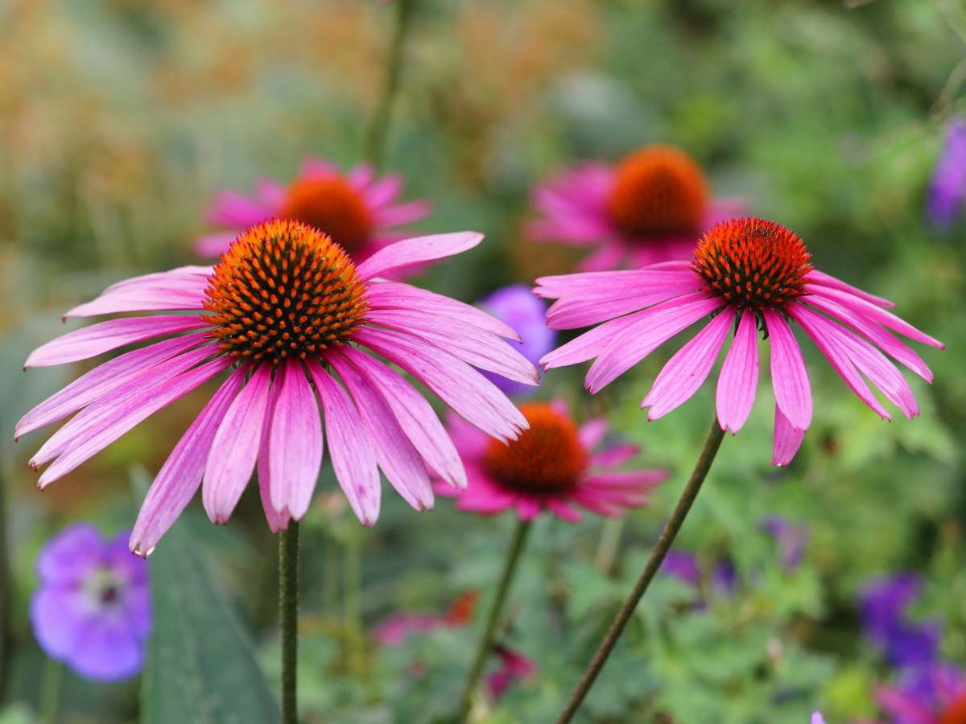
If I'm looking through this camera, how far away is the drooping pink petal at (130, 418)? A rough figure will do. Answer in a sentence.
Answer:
It's 291 mm away.
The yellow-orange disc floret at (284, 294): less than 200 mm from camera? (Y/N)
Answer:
N
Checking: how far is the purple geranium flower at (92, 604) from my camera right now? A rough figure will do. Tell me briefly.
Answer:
Close to 462 mm.
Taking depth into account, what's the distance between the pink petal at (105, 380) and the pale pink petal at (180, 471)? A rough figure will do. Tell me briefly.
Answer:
Around 29 mm, point to point.
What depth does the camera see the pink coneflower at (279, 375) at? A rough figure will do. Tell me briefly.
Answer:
308 mm from the camera.
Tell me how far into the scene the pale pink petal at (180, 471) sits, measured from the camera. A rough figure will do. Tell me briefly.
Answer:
About 289 mm from the camera.
